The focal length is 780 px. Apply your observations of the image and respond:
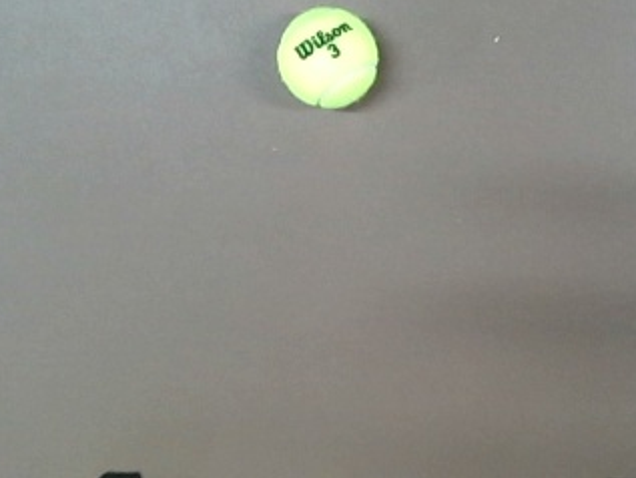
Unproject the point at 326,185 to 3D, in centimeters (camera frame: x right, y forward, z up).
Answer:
(0.7, 59.3, 4.0)

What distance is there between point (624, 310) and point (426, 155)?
199 millimetres

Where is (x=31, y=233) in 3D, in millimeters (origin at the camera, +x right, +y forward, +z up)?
(-215, 622, 4)

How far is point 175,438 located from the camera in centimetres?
64.4

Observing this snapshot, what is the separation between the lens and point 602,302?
0.589m

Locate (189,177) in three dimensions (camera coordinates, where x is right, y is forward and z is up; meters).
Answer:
(-0.094, 0.602, 0.046)

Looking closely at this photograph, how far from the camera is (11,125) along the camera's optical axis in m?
0.608

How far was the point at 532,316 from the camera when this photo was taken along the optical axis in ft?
1.959

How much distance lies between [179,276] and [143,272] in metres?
0.028

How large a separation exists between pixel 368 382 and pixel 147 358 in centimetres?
17.4

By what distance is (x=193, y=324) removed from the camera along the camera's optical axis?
624 millimetres

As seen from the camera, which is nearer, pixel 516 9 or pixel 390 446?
pixel 516 9

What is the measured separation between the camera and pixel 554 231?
0.583 m

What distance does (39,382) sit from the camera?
0.645 metres

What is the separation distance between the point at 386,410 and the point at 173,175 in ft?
0.809

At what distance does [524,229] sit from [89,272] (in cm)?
33.6

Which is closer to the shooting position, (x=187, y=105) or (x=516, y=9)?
(x=516, y=9)

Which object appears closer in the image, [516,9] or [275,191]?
[516,9]

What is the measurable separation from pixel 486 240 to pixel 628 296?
123 mm

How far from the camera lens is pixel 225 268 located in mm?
613

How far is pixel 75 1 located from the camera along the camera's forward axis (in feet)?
1.920
